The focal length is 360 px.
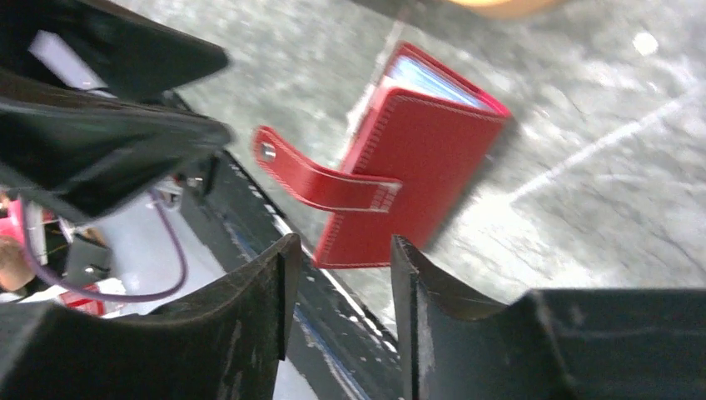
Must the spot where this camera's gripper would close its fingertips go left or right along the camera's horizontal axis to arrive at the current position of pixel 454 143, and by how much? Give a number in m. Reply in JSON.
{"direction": "right", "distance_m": 0.053}

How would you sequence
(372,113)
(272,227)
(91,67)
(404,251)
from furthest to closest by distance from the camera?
(272,227) > (91,67) > (372,113) > (404,251)

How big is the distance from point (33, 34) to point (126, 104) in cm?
7.7

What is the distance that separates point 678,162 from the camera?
0.148m

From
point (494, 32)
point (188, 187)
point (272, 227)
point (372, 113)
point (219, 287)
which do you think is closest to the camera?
point (219, 287)

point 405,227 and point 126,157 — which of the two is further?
point 405,227

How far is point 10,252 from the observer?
107.0 centimetres

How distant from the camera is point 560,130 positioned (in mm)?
173

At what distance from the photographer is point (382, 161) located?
0.169 metres

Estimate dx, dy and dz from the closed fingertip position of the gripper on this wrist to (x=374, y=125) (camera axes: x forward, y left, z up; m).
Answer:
(0.008, -0.012, 0.050)

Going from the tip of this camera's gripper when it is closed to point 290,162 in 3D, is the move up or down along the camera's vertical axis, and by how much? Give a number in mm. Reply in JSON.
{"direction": "up", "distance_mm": 35}

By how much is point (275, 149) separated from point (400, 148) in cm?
5.8

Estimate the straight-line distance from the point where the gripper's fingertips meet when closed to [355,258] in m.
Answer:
0.052

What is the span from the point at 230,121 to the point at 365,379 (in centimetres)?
26.5

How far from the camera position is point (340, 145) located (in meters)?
0.265

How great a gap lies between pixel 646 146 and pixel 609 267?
0.058 meters

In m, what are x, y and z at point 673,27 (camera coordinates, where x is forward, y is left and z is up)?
(0.142, -0.125, 0.068)

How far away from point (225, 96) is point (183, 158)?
0.194 m

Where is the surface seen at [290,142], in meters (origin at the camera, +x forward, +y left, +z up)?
(0.300, 0.058, 0.047)

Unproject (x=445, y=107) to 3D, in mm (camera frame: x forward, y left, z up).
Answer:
(166, -40, 42)

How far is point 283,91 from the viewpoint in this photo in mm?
295

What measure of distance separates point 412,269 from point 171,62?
0.199 metres

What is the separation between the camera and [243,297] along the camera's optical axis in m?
0.083

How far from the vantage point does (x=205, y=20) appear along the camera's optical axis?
35.1 centimetres

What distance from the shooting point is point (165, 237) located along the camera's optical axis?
1.617ft

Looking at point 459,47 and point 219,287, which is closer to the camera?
point 219,287

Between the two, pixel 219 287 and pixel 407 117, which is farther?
pixel 407 117
